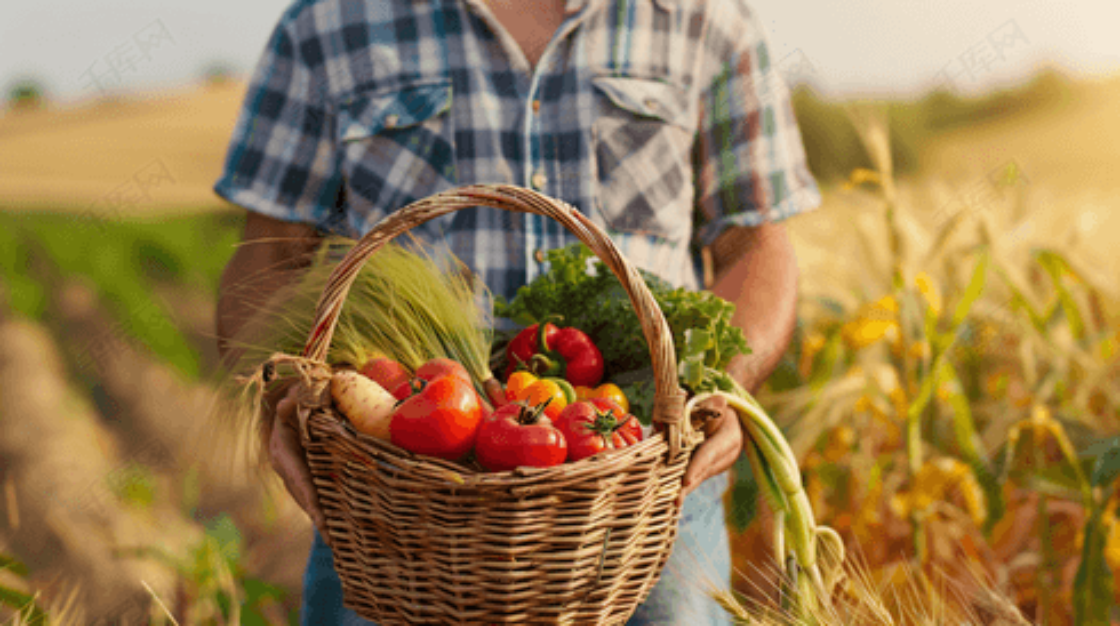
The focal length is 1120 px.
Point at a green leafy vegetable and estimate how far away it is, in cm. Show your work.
Pixel: (622, 327)
Opposite edges: (497, 298), (746, 352)
Size in the image = sqrt((746 - 497)^2 + (352 - 298)^2) = 255 px
Actual size ≈ 26.3 cm
Distance = focal length * actual size / size in the image = 1120 * 26.3 / 255 = 115.5 cm
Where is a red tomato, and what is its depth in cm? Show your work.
Pixel: (437, 419)
Opposite edges: (392, 439), (476, 400)
Size in the image = sqrt((476 - 392)^2 + (439 - 400)^2) = 93 px
Actual size ≈ 7.8 cm
Distance = focal length * actual size / size in the image = 1120 * 7.8 / 93 = 93.9 cm
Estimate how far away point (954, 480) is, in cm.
162.6
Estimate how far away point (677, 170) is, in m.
1.359
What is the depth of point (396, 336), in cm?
113.0
